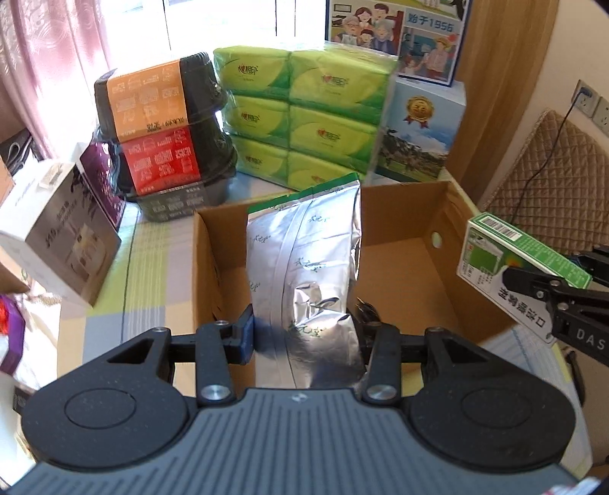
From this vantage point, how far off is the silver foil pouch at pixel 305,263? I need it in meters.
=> Along the camera's viewing axis, the silver foil pouch at pixel 305,263 is 0.126m out.
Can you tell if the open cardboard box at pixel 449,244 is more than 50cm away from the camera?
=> No
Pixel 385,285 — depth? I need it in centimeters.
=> Relative to the camera, pixel 385,285 sits at a depth of 39.7cm.
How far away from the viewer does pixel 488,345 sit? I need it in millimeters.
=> The depth of pixel 488,345 is 334mm.
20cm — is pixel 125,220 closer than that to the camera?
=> No
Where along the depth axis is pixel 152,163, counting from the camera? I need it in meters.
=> The range from the camera to pixel 152,163 is 0.352m.
